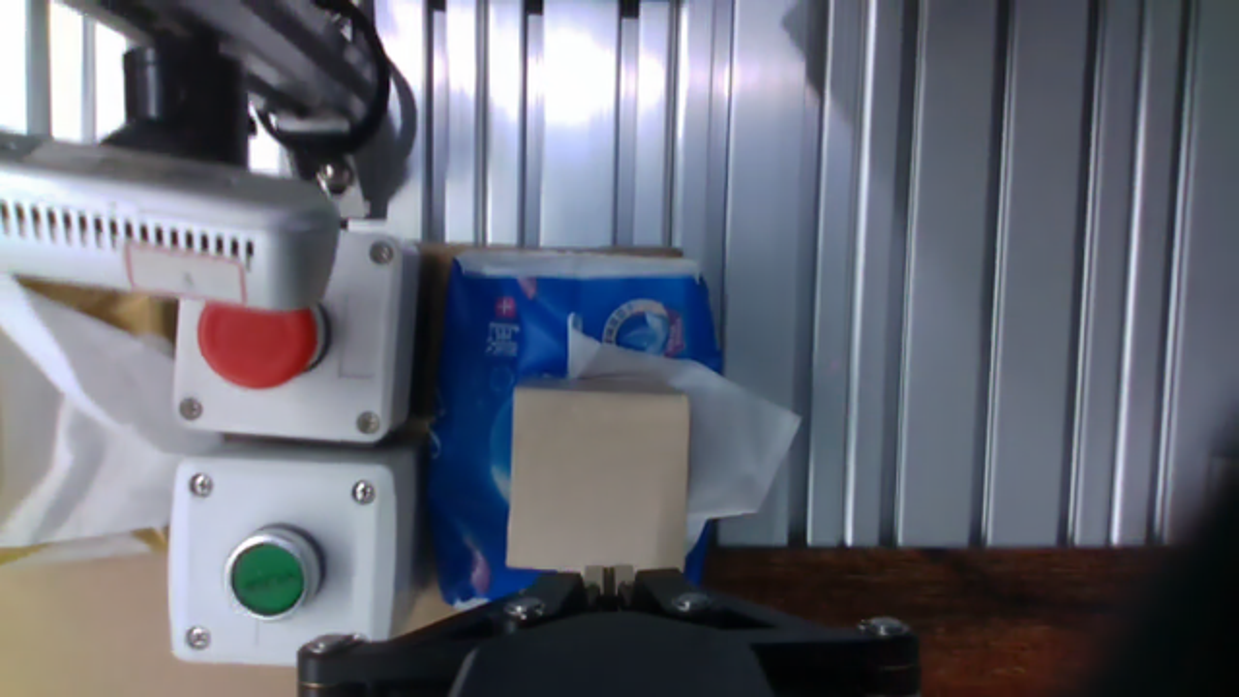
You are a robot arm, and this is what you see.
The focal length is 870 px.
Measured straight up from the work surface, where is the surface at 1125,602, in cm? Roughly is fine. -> It's 0 cm up.
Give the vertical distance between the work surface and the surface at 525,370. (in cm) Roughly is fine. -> It's 4 cm up.
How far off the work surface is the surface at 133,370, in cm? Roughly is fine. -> Its height is 5 cm.
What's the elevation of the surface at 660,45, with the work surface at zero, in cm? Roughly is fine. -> It's 0 cm up.
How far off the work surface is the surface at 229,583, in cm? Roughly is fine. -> It's 10 cm up.
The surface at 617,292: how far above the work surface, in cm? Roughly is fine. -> Its height is 5 cm.
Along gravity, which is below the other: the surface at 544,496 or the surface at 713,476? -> The surface at 713,476 is lower.
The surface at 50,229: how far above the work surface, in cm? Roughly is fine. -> It's 19 cm up.
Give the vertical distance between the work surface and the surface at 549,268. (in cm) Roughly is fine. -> Its height is 5 cm.
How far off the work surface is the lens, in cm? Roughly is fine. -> It's 37 cm up.
